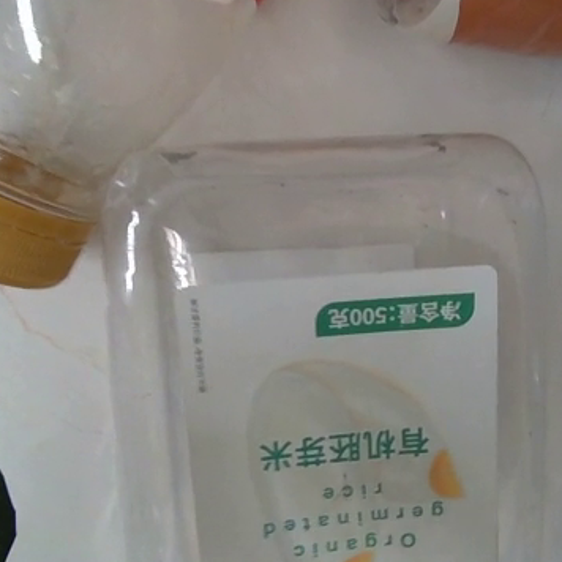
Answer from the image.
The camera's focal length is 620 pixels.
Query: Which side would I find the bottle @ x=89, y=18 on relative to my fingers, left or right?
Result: left
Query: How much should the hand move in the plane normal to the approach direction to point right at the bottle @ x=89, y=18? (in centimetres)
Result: 4.1 centimetres left / 6.4 centimetres up
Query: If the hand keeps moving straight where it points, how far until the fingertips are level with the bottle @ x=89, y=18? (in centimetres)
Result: about 5.3 centimetres
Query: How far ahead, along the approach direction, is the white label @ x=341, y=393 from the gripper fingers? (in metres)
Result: about 0.026 metres
